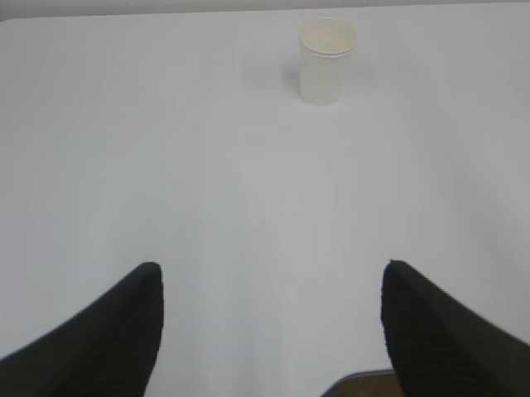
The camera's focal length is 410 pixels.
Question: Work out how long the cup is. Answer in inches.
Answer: 4.1 inches

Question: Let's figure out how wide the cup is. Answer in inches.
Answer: 2.2 inches

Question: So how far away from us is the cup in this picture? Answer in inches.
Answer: 20.0 inches

